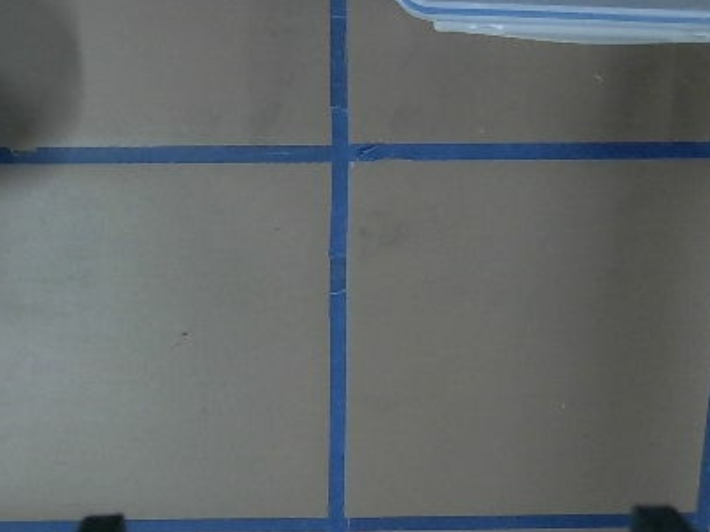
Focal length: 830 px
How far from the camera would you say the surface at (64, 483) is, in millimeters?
Estimated at 516 mm.
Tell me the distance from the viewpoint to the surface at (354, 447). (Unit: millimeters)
Roughly 522 mm.
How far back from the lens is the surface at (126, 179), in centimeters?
That's 47.1 cm.
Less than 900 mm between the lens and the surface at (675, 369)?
Yep.
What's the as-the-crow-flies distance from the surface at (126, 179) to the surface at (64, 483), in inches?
The distance is about 7.8 in.
